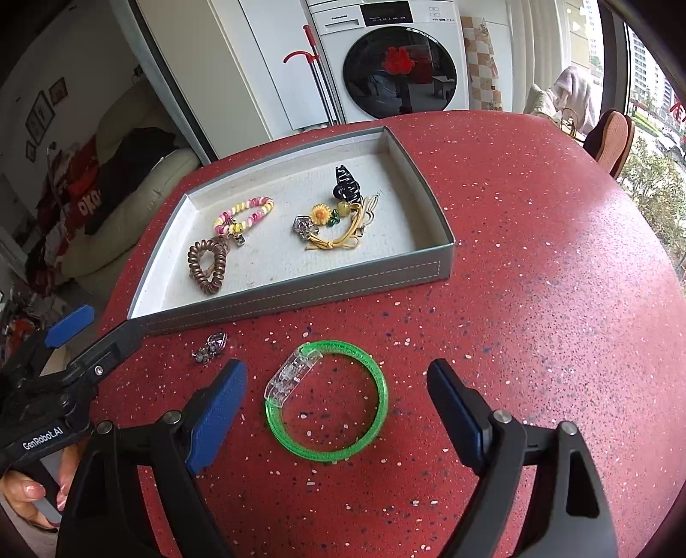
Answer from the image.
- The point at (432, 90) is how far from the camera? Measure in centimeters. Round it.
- The point at (432, 90) sits about 86 centimeters away.
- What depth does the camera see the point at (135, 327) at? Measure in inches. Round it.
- I'd say 5 inches.
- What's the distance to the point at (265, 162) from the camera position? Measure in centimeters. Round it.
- Looks like 30 centimeters.
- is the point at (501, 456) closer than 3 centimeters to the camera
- Nope.
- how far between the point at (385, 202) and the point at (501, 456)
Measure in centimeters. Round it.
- That's roughly 23 centimeters.
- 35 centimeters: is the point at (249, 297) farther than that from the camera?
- Nope.
